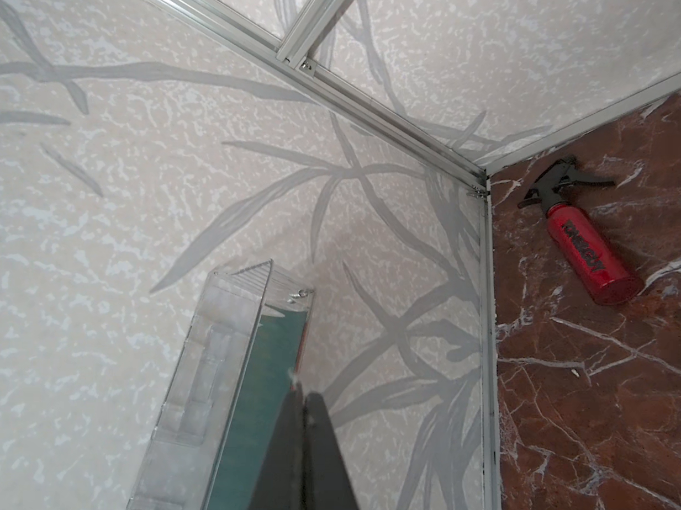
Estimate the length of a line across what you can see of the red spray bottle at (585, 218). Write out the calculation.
Actual span ≈ 17.6 cm
Edge pixels: (546, 169), (642, 288)
Apparent span = √((642 - 546)² + (288 - 169)²) = 153 px
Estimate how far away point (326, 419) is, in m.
0.081
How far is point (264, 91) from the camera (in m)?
0.531
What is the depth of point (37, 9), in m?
0.412
